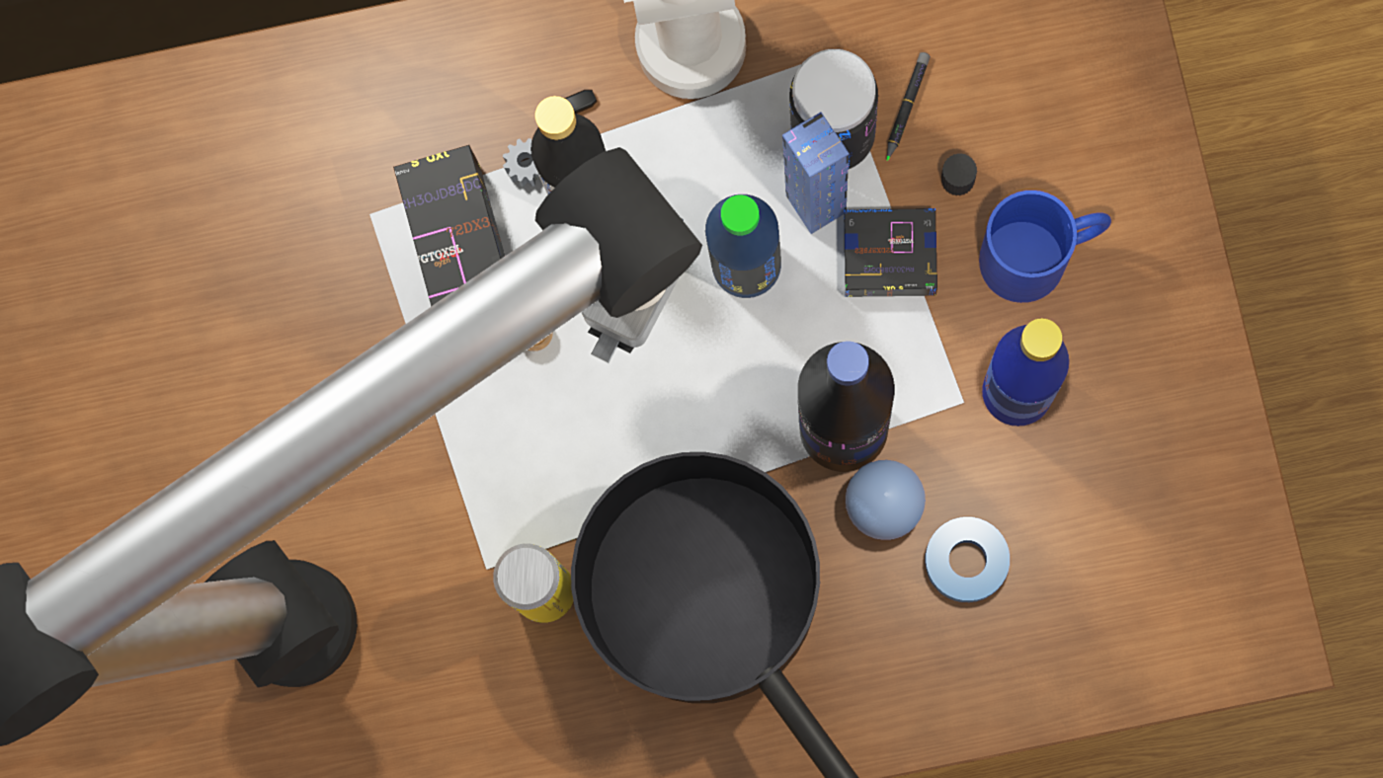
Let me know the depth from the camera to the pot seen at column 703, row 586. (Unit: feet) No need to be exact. ~7ft
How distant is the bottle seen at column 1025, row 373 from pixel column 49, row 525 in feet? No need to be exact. ~3ft
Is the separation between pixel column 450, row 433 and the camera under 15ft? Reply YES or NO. YES
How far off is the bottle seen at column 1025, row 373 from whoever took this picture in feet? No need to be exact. ~6ft
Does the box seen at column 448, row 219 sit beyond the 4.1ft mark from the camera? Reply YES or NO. YES
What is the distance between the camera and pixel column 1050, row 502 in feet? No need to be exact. ~7ft
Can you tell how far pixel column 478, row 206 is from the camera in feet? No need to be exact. ~7ft
